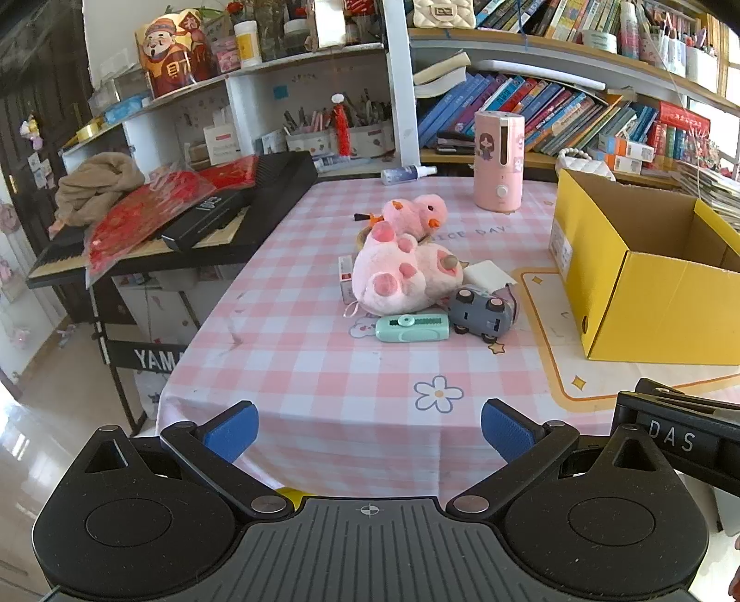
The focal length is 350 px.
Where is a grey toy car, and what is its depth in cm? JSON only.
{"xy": [481, 313], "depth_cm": 29.8}
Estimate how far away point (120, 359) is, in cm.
98.3
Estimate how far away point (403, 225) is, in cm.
36.8
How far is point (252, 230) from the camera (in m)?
0.531
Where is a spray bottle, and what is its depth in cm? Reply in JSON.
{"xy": [407, 174], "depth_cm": 65.0}
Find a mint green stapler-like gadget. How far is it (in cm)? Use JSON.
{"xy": [412, 328], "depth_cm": 31.4}
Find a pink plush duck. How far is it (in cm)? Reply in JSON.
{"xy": [416, 214], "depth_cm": 36.6}
